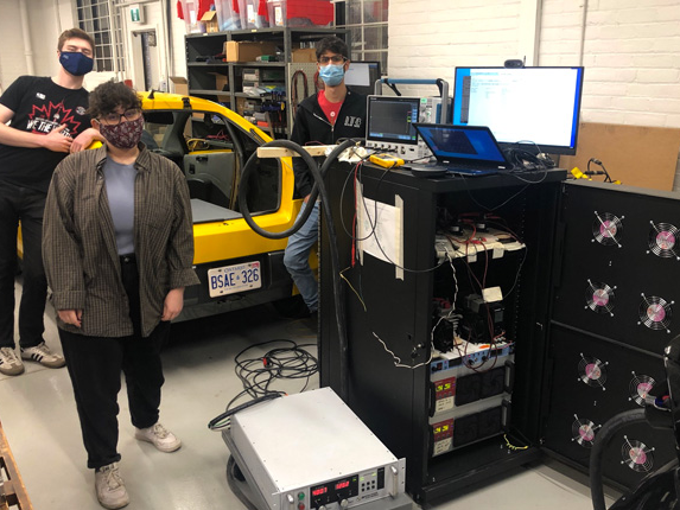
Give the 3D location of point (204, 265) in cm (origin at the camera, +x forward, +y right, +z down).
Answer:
(353, -75, 6)

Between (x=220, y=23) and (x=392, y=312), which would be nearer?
(x=392, y=312)

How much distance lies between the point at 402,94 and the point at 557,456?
3.57 meters

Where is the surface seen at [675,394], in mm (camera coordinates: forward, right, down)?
(1081, 580, 241)

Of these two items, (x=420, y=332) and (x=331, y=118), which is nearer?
(x=420, y=332)

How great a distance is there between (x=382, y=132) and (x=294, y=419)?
1235 millimetres

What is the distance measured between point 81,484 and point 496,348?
185 centimetres

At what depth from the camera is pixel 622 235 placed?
7.65 feet

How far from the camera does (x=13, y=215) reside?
3547 mm

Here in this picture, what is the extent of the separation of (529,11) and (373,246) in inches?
105

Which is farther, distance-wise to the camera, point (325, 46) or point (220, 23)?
point (220, 23)

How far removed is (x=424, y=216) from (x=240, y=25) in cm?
508

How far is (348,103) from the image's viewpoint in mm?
3758

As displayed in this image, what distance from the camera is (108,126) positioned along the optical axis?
2.31 meters

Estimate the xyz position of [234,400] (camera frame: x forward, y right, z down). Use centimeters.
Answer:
(339, -56, 78)

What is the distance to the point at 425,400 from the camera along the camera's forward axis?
241 centimetres

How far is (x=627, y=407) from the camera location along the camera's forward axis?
7.96ft

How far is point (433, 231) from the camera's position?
2.25 meters

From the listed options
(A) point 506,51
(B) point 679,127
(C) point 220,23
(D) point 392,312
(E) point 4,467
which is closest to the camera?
(E) point 4,467

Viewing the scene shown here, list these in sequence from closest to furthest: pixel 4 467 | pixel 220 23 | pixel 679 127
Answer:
1. pixel 4 467
2. pixel 679 127
3. pixel 220 23

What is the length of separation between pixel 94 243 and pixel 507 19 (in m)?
3.44

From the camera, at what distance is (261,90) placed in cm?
625

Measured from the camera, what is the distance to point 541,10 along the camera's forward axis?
168 inches
